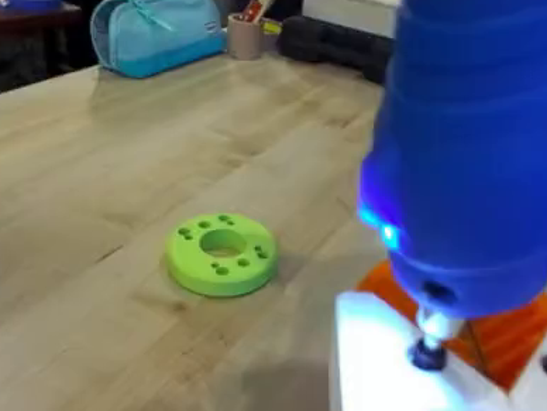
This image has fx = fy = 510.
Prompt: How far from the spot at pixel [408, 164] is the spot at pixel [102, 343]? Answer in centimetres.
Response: 31.3 centimetres

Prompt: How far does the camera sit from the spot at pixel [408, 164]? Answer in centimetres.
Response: 8.9 centimetres

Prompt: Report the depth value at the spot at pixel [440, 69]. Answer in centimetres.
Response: 8.0 centimetres

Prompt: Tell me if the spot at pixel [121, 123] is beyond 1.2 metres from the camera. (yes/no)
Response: No

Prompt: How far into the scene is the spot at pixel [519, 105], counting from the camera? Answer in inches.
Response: 3.0 inches

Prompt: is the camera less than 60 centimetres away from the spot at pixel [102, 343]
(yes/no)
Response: Yes

